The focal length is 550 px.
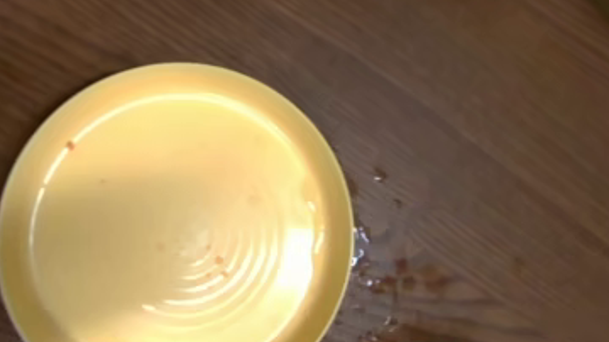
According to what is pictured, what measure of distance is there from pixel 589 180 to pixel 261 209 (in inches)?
10.89

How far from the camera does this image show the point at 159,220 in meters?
0.306

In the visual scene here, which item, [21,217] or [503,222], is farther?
[503,222]

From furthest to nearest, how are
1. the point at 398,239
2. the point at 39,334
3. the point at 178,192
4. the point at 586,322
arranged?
1. the point at 586,322
2. the point at 398,239
3. the point at 178,192
4. the point at 39,334

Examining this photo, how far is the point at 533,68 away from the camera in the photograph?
424 millimetres

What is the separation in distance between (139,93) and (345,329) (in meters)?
0.191

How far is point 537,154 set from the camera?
41.8 cm

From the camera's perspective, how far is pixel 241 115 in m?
0.321

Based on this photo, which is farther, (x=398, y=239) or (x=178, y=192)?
(x=398, y=239)

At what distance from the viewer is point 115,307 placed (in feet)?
0.965

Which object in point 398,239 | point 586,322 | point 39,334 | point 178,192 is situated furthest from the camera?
point 586,322

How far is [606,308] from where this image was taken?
16.96 inches

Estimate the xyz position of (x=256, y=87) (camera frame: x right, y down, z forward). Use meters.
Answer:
(-0.027, -0.048, 0.315)

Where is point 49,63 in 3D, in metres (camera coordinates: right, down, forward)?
(-0.139, -0.059, 0.302)

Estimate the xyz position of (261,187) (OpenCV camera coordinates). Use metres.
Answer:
(-0.025, 0.010, 0.325)

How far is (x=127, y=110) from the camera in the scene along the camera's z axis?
0.988 ft

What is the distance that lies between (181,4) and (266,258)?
0.160 m

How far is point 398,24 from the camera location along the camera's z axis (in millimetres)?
384

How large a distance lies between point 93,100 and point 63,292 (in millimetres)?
101

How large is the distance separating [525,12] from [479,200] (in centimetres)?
15.4

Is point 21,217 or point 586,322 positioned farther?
point 586,322

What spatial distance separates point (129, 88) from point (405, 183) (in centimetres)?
18.8

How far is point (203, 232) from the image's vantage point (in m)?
0.313
